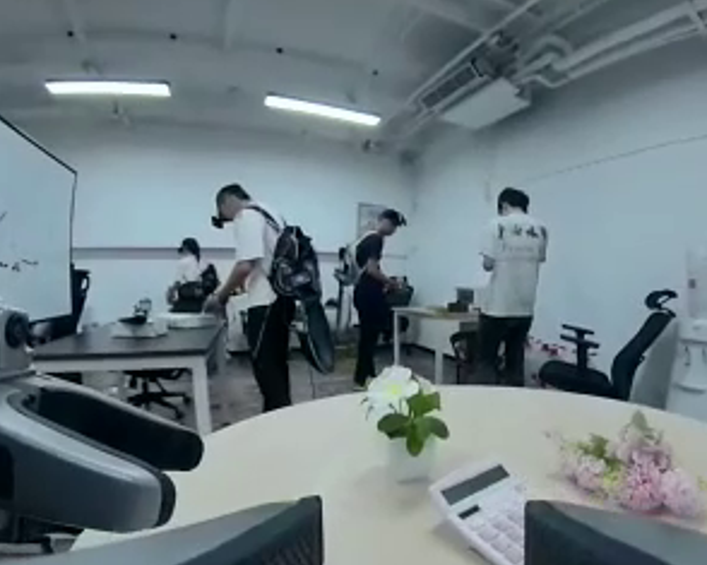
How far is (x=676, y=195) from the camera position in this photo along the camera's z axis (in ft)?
6.56

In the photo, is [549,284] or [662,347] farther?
[549,284]

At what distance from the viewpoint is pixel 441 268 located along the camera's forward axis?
4.76 metres

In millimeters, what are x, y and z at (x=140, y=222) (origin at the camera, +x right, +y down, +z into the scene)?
(-2612, -762, 4285)

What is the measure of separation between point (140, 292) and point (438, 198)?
4031mm

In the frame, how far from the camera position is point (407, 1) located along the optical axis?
258.0cm

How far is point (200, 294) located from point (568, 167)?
3.53 meters

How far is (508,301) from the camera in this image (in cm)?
228.9

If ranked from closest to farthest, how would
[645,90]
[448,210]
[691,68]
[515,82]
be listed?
1. [691,68]
2. [645,90]
3. [515,82]
4. [448,210]

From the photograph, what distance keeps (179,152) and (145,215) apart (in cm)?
88.4

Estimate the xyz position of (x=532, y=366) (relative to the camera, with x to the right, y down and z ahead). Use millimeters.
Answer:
(1634, 762, 3005)

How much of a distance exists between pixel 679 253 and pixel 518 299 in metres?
1.27

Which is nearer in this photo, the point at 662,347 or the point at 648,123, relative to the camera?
the point at 662,347

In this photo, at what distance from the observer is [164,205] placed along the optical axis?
14.375 ft

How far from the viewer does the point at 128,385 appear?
8.828 feet

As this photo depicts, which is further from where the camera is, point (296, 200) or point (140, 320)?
point (296, 200)

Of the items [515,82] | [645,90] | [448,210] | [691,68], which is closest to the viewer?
[691,68]

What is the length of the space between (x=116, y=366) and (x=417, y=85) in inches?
163.82

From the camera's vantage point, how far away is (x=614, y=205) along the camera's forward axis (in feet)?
8.20

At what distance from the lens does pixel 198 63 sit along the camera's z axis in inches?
146.34

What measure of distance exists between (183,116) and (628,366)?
5.39m

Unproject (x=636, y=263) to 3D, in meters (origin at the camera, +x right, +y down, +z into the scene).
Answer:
(2.152, -0.198, 2.294)

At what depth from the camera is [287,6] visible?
298.1cm
